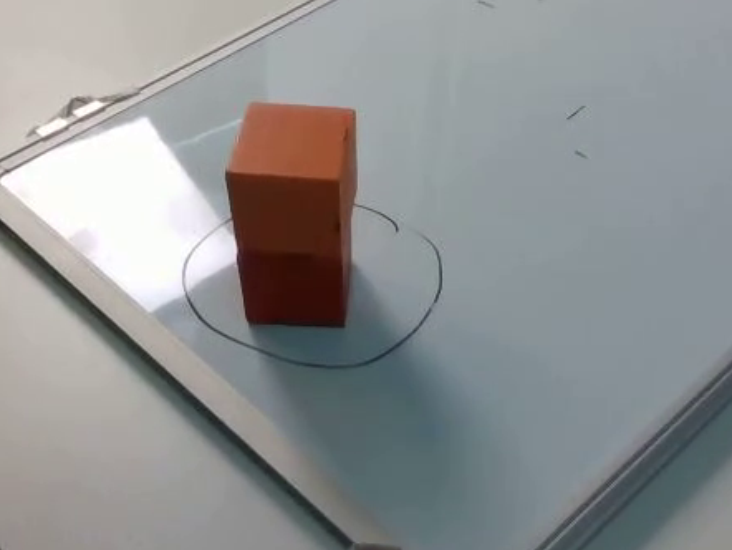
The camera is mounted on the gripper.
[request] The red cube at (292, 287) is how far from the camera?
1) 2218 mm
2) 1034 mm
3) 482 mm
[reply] 3
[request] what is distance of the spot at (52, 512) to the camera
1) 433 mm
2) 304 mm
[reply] 1
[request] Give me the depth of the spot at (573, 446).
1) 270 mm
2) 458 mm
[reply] 2
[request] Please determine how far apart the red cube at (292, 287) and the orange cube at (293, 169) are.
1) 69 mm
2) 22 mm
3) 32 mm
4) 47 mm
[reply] 1
